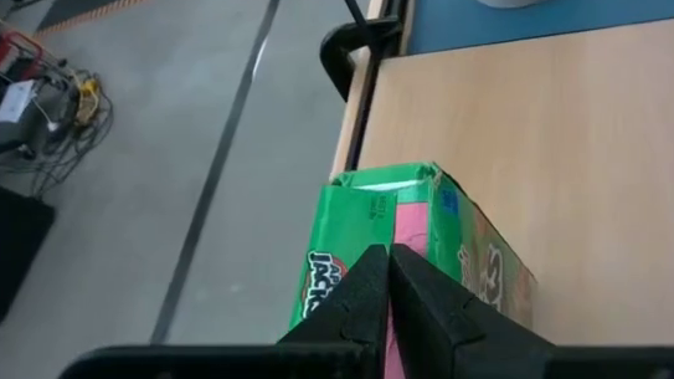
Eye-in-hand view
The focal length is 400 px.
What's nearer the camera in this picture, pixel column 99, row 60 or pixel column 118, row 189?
Pixel column 118, row 189.
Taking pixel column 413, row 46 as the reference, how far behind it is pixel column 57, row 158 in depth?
Approximately 190cm.
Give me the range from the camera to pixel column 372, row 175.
Approximately 13cm.
